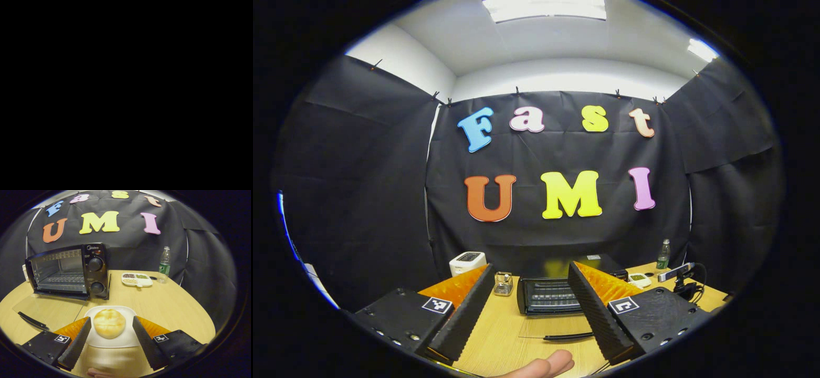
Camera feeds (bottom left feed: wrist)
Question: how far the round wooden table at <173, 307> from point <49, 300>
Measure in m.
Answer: 0.489 meters

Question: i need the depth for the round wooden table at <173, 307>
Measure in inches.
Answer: 10.3 inches

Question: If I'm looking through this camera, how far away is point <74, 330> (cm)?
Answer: 8.1 centimeters

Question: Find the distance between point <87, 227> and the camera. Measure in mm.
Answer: 501 millimeters

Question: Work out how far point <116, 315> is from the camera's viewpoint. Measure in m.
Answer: 0.166 meters

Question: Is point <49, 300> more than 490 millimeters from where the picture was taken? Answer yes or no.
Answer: No

